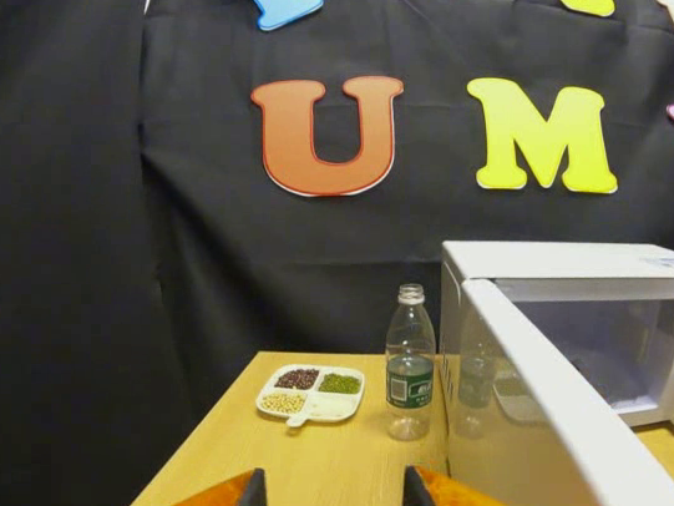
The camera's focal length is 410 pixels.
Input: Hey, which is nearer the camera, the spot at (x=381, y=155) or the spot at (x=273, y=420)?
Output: The spot at (x=273, y=420)
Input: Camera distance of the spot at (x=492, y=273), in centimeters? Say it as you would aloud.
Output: Thirty-seven centimetres
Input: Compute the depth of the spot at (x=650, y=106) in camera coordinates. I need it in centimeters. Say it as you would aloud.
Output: Sixty-nine centimetres
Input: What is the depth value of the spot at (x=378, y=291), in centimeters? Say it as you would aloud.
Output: Seventy-eight centimetres
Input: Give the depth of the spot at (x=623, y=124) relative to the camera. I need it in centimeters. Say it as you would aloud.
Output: Seventy-one centimetres
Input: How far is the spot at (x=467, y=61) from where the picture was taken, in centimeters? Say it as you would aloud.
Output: Seventy-four centimetres
